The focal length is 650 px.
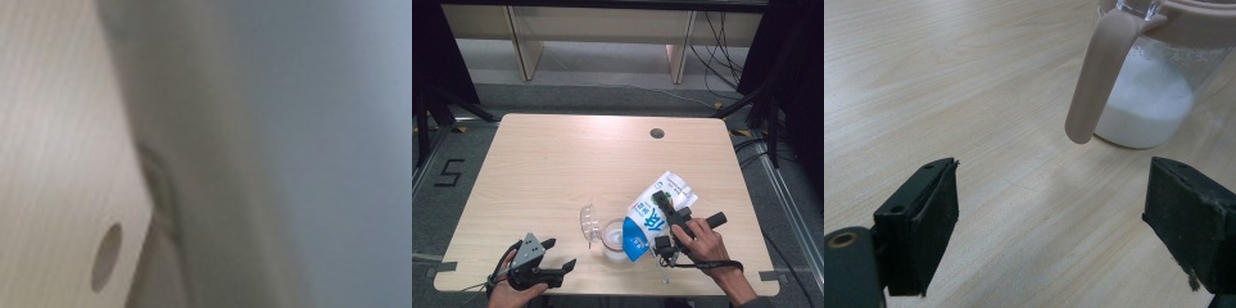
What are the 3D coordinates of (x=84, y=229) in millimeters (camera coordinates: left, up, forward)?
(76, -50, 440)

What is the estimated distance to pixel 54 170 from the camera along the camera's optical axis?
36.8 centimetres

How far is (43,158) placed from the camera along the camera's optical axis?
35.0cm

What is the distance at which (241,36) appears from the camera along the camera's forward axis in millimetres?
47

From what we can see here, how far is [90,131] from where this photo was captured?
0.402m

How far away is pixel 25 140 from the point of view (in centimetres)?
32.5

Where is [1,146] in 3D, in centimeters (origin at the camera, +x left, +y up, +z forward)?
(8.6, 0.2, 30.5)

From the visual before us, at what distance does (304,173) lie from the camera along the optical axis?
0.161 feet

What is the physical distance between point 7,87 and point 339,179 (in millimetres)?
264

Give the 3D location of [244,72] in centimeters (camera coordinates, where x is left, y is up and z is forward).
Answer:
(-0.3, 0.6, 4.8)

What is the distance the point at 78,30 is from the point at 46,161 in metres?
0.068

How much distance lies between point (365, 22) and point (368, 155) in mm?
10

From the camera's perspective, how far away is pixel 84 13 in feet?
1.133

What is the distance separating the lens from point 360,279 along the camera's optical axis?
0.166 feet

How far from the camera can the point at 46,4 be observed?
30.7cm

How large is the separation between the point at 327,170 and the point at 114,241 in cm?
47.6
